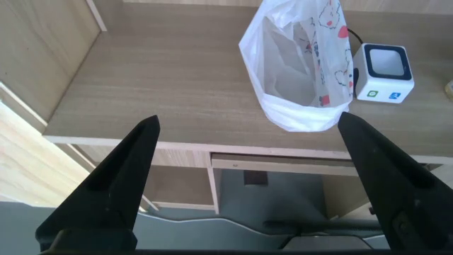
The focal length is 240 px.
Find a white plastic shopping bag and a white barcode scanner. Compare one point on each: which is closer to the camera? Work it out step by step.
White plastic shopping bag: at (301, 64), depth ≈ 53.7 cm
White barcode scanner: at (383, 72), depth ≈ 45.8 cm
Compare the depths: 45.8 < 53.7
Closer to the camera: white barcode scanner
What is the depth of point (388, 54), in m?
0.476
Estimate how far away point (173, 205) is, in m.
0.988
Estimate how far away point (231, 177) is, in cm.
112.1
